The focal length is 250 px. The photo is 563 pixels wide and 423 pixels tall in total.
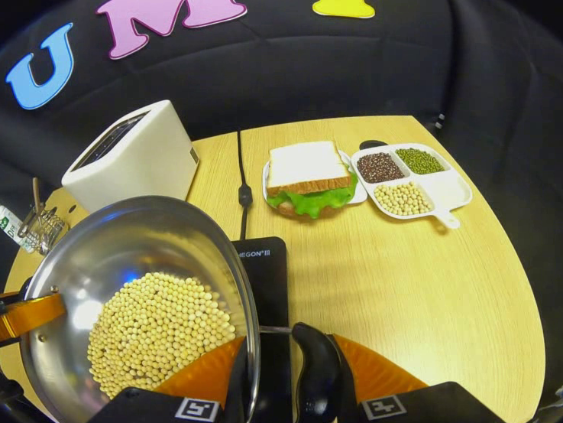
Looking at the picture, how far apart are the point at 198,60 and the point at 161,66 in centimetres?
10.1

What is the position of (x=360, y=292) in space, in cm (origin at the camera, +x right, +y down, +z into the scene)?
(7.7, 8.9, 22.0)

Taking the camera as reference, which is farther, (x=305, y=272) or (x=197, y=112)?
(x=197, y=112)

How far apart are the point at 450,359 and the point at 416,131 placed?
0.435 meters

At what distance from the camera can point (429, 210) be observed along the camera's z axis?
25.4 cm

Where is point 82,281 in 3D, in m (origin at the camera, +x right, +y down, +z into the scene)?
(-0.209, 0.077, 0.184)

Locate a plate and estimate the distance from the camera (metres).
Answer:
(359, 195), 0.294 metres

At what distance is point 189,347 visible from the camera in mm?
150

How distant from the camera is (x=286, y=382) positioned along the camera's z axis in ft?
0.452

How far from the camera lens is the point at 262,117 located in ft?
2.061

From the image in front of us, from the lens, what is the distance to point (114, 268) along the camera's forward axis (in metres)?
0.203

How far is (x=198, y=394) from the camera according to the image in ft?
0.209

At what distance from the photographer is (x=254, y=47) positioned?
46.9cm

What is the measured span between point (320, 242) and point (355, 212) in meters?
0.065

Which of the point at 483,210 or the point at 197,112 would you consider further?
the point at 197,112

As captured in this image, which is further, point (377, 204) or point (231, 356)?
point (377, 204)

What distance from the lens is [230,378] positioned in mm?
79

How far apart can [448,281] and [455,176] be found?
174mm

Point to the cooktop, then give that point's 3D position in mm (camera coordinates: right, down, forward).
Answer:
(264, 280), at (-15, 67, 204)
